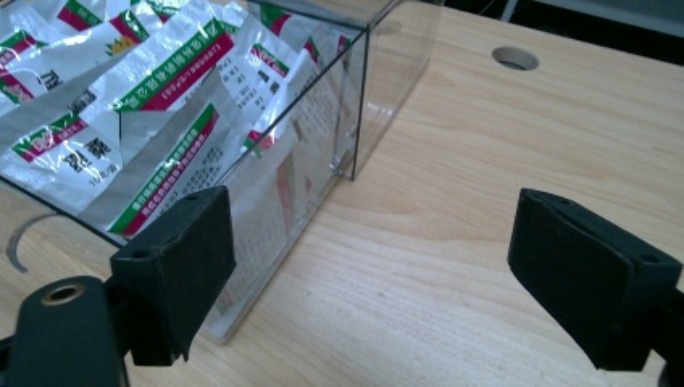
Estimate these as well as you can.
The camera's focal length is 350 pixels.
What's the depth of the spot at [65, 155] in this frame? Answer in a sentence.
I'd say 13.2 centimeters.
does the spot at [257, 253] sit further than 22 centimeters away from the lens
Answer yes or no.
No
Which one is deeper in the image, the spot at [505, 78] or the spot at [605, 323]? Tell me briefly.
The spot at [505, 78], by depth.
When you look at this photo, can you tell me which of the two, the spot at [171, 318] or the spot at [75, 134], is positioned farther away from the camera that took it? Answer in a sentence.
The farther one is the spot at [75, 134].
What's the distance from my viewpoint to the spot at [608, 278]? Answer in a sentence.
It's roughly 6.5 centimeters from the lens.
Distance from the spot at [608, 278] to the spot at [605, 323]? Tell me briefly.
About 0.9 centimeters, straight-line.
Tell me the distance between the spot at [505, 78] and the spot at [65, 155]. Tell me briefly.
roughly 36.1 centimeters
